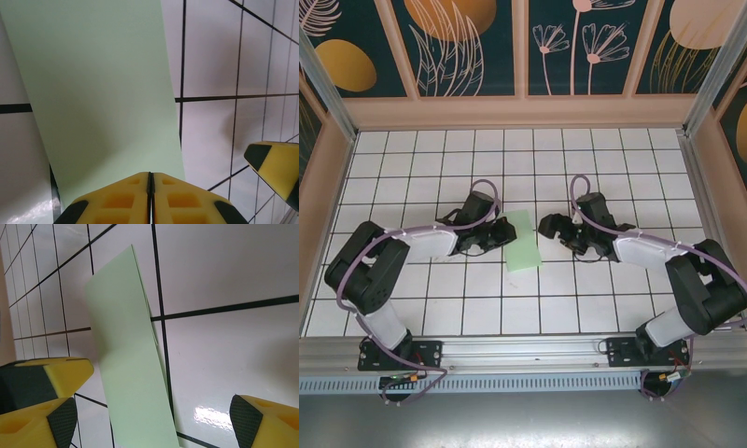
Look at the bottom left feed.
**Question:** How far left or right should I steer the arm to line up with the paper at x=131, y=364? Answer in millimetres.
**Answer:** 21 mm to the left

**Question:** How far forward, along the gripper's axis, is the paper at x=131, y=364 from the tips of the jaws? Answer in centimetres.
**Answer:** 9.1 cm

